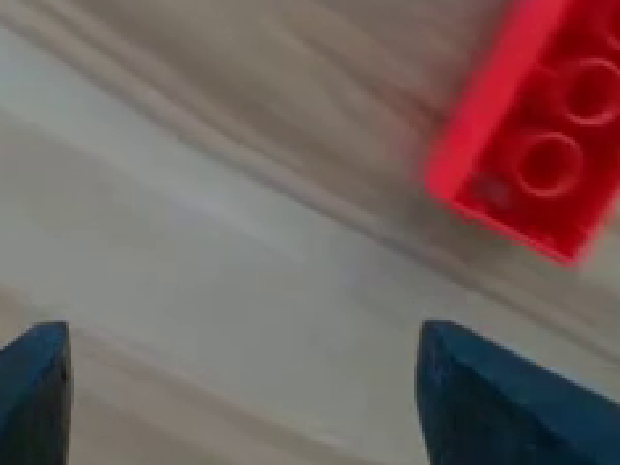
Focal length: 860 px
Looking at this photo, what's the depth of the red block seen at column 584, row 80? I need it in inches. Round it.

7 inches.

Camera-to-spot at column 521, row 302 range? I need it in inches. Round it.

8 inches.

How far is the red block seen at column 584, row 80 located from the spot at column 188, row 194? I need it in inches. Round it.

3 inches.

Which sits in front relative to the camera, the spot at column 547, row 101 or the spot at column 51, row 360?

The spot at column 51, row 360.

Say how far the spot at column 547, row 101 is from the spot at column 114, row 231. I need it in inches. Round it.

4 inches.

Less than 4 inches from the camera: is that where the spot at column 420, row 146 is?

No.

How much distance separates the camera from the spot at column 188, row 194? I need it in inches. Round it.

7 inches.

